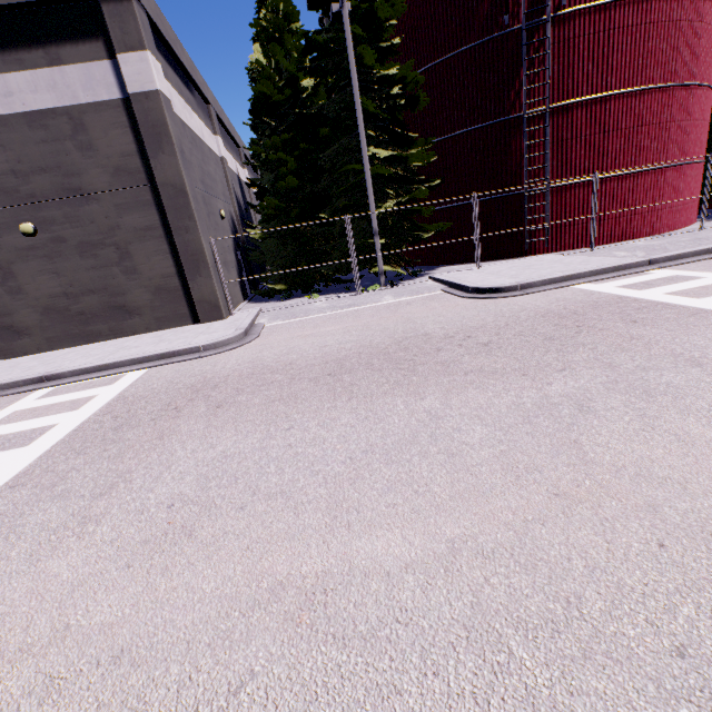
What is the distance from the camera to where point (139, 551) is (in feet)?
11.0

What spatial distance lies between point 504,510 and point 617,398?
2532 mm

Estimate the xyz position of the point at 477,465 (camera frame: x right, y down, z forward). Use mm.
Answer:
(1268, 1141, 3707)

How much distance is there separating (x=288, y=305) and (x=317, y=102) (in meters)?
11.8

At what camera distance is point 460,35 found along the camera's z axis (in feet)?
50.8

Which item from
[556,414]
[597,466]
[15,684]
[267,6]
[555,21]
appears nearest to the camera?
[15,684]

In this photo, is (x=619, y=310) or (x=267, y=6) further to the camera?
(x=267, y=6)

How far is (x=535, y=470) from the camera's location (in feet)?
11.5

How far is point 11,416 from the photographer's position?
7719mm

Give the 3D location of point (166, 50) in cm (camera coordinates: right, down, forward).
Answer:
(-718, -1157, 1348)

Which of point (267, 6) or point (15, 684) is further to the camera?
point (267, 6)

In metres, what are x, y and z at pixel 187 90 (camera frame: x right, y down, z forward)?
(-7.32, -11.53, 15.47)

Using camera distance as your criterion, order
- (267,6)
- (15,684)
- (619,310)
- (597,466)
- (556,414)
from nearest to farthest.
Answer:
(15,684), (597,466), (556,414), (619,310), (267,6)

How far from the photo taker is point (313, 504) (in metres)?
3.56

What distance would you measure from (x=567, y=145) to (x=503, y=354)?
565 inches

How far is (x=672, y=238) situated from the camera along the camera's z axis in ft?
49.5

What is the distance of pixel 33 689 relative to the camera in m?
2.35

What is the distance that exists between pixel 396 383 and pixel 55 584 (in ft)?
15.3

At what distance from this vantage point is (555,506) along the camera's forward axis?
304 cm

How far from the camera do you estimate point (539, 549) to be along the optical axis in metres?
2.70

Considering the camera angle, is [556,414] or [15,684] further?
[556,414]

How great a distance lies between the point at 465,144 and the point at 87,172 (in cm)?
1545

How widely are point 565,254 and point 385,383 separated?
13.6m
